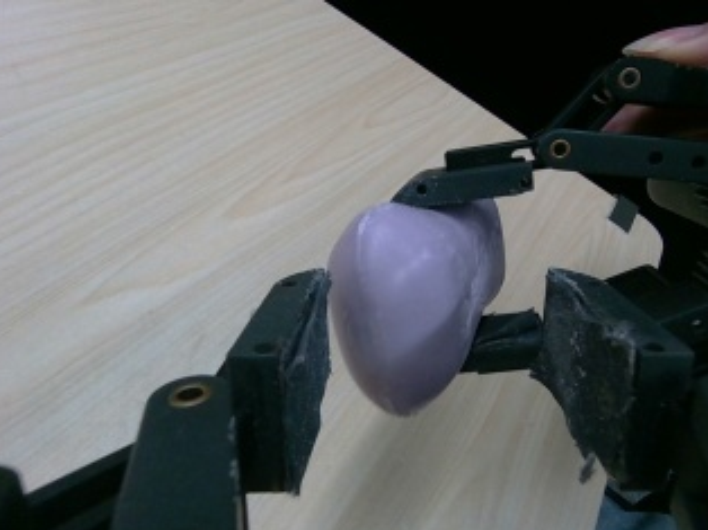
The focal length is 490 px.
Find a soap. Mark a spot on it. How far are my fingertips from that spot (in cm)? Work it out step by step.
Where the fingertips would meet: pixel (440, 303), depth ≈ 11.4 cm
Soap: pixel (418, 298), depth ≈ 11.6 cm
Ahead = object depth - fingertip depth = 11.6 - 11.4 = 0.2 cm
Right of the fingertips ≈ -0.5 cm
Down from the fingertips ≈ -0.1 cm
Total distance = √(ahead² + right² + down²) = √(0.2² + (-0.5)² + (-0.1)²) = 0.5 cm
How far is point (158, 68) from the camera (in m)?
0.344
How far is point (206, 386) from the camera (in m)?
0.070
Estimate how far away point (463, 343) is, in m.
0.129
